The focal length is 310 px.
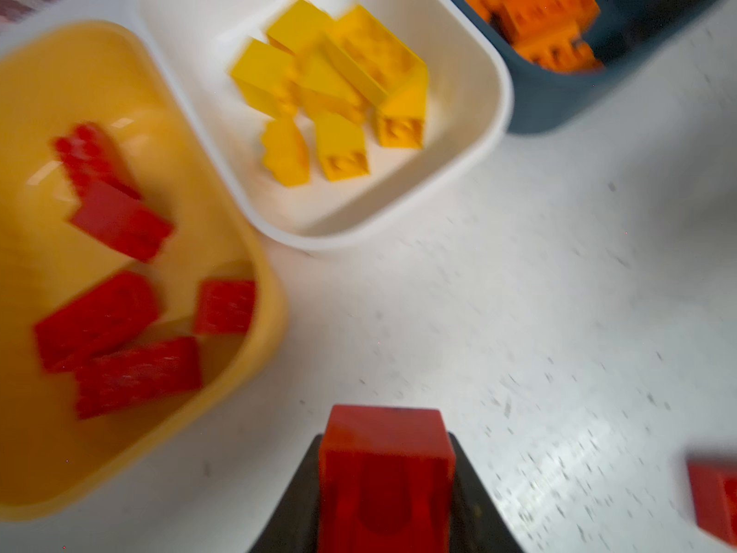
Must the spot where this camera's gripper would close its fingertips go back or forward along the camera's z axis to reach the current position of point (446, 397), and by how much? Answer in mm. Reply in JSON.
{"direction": "forward", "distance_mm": 97}

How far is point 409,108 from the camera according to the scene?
0.201 m

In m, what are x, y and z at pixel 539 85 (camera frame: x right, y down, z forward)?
(0.097, -0.101, 0.169)

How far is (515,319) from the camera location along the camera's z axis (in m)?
0.199

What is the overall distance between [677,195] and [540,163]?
0.095 metres

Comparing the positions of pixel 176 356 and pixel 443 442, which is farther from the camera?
pixel 176 356

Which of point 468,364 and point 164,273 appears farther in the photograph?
point 164,273

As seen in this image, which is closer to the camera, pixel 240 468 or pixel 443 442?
pixel 443 442

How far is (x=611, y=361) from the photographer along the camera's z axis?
0.188 m

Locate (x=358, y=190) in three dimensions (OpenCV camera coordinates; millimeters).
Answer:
(-7, -59, 226)

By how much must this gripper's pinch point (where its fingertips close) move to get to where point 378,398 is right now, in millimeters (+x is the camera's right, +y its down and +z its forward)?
(2, 23, 101)

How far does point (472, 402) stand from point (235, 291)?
16.1 cm

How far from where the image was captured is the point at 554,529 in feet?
0.566

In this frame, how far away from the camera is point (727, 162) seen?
209mm

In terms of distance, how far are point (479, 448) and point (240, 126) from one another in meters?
0.272

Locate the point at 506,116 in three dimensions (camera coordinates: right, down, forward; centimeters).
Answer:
(7.3, -7.9, 15.9)

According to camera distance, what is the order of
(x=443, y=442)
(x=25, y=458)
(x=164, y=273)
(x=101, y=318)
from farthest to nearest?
1. (x=164, y=273)
2. (x=101, y=318)
3. (x=25, y=458)
4. (x=443, y=442)

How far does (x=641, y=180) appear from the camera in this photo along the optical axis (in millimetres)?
212

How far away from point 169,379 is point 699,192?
36.6cm

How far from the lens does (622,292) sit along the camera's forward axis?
0.197m

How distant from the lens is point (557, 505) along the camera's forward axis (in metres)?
0.175

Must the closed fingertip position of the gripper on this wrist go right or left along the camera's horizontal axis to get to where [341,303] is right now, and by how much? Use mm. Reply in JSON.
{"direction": "left", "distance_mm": 22}

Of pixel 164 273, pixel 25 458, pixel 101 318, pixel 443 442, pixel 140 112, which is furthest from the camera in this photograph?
pixel 140 112

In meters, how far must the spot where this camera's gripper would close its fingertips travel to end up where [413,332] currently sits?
0.111

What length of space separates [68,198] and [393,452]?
0.304 metres

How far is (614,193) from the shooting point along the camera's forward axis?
8.33 inches

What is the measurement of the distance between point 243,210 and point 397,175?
0.114m
